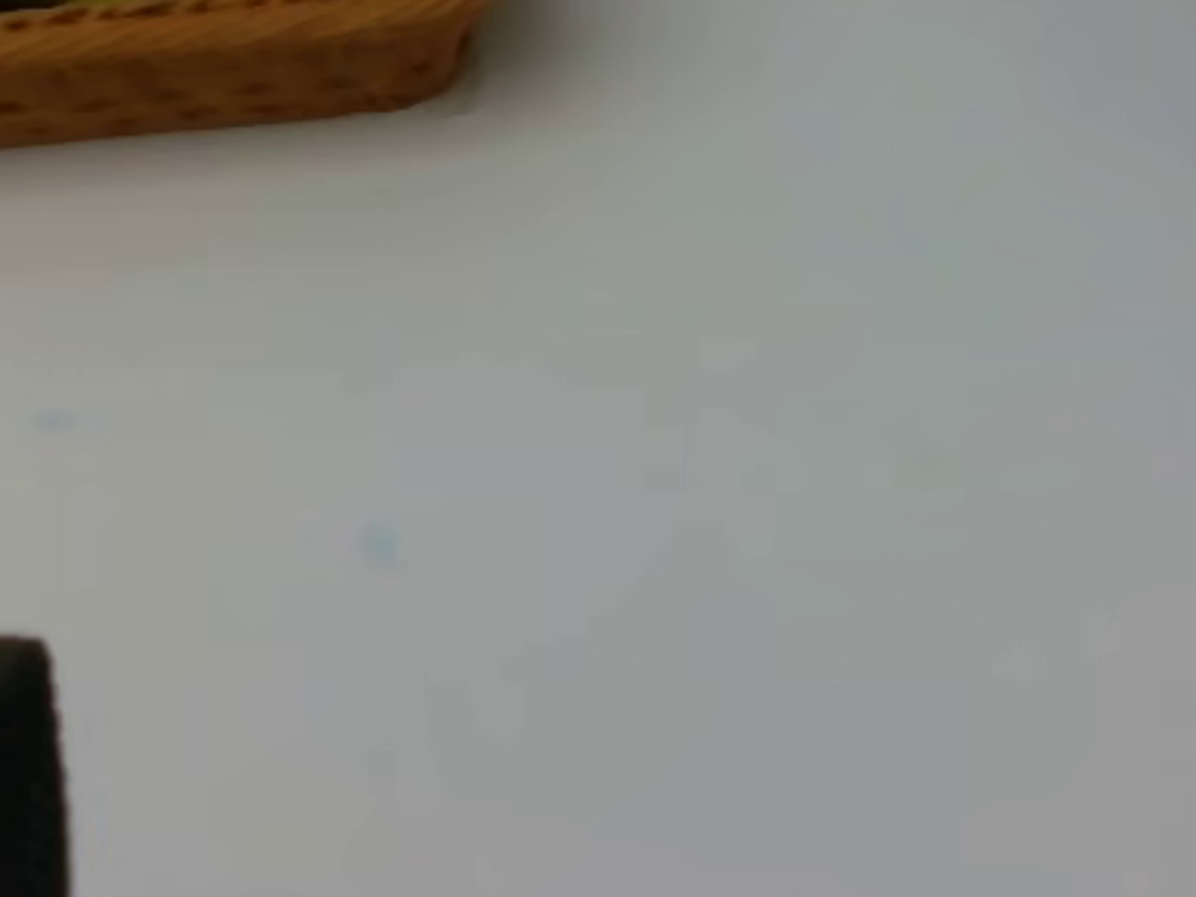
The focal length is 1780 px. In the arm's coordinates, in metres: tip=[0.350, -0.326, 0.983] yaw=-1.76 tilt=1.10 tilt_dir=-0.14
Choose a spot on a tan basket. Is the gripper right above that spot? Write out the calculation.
Tan basket: at (87, 63)
Spot straight below the gripper: below the picture
Gap right in the picture ~ -0.154 m
Gap up in the picture ~ 0.297 m
Picture right, in the arm's axes = (cos(yaw), sin(yaw)) = (cos(-1.76), sin(-1.76)) = (-0.188, -0.982)
Picture up, in the arm's axes = (-sin(yaw), cos(yaw)) = (0.982, -0.188)
Move = gap right * picture right + gap up * picture up = -0.154 * (-0.188, -0.982) + 0.297 * (0.982, -0.188) = (0.321, 0.095) m
Target = tip + move = (0.350, -0.326) + (0.321, 0.095) = (0.671, -0.231) m
Distance to move = sqrt(0.321**2 + 0.095**2) = 0.335 m
Lined up (within 0.02 m)? 0.335 >= 0.02, so no
